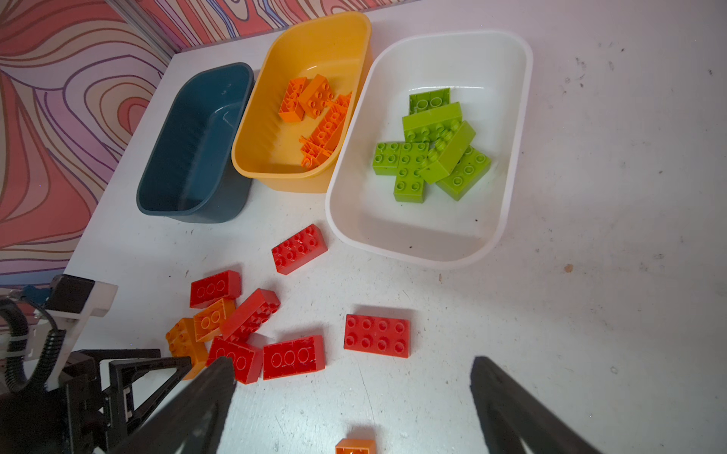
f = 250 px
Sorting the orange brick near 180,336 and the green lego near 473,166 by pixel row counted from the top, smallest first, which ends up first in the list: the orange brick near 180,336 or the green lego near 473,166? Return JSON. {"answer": "the green lego"}
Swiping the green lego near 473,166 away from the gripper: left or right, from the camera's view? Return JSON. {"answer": "right"}
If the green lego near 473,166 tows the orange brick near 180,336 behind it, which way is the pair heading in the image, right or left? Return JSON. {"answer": "right"}
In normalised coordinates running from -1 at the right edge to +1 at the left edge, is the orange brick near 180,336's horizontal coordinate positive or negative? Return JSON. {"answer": "positive"}
